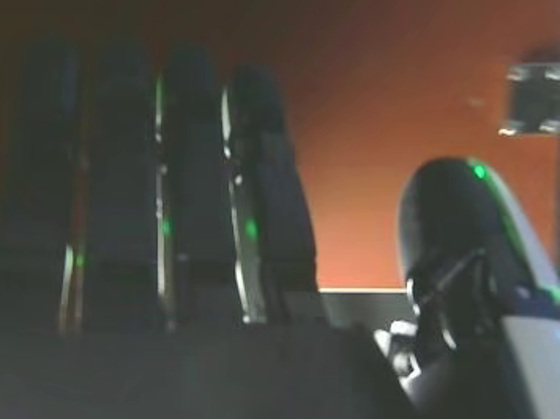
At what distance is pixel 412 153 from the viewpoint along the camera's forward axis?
31.7 cm

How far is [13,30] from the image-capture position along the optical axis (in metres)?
0.375

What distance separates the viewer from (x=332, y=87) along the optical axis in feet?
1.079

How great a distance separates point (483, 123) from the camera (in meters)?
0.307

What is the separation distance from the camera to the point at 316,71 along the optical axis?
0.331 m

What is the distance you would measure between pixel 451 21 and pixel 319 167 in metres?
0.119

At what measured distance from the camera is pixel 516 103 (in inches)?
11.84

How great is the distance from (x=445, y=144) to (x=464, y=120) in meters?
0.018

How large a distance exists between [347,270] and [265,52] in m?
0.151

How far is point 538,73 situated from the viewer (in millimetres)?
296

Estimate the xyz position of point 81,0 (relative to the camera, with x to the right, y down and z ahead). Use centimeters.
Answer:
(-13.7, -14.4, 36.5)

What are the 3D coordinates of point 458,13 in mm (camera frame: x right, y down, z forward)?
(108, -118, 311)

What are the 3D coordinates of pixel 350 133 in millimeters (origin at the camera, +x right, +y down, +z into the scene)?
(45, -48, 326)

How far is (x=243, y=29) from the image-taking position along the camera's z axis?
0.342 meters

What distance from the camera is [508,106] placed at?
0.302 meters
